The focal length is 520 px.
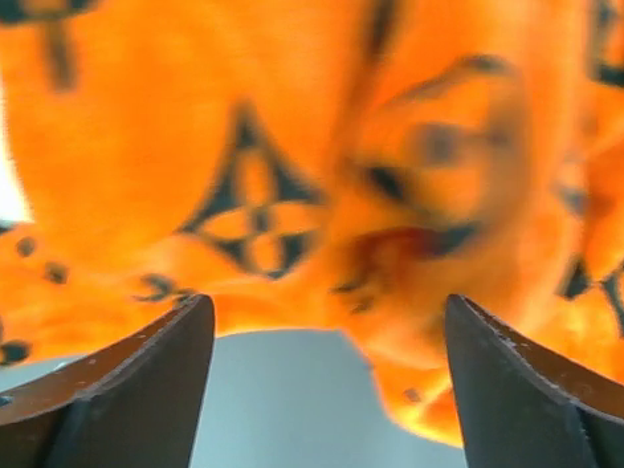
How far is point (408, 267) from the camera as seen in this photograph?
182 mm

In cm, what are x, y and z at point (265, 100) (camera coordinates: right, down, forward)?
(-1.4, -4.3, 16.6)

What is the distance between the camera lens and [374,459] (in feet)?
0.91

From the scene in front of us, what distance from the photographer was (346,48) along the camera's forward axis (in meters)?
0.16

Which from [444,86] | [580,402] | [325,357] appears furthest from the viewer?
[325,357]

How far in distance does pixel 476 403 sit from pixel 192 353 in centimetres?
6.7

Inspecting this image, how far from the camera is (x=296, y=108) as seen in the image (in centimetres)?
16.7

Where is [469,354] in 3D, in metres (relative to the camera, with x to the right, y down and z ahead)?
(0.038, 0.029, 0.120)

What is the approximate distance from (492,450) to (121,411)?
2.81 inches

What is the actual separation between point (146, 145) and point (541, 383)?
140mm

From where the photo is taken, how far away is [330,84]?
16.6 cm

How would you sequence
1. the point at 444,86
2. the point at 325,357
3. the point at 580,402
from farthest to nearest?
the point at 325,357
the point at 444,86
the point at 580,402

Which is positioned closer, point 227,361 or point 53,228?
point 53,228

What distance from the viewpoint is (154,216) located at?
7.05 inches

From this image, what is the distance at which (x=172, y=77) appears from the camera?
0.545 ft

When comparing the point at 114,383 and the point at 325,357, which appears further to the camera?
the point at 325,357

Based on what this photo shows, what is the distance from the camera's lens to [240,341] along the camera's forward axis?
11.10 inches

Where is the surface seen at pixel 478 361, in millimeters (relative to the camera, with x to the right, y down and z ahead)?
(37, 28, 111)

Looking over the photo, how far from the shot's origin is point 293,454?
0.945 ft

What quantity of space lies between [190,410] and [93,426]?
0.05 m

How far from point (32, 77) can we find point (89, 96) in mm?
18

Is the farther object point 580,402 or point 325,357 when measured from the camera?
point 325,357

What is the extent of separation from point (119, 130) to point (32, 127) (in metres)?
0.03
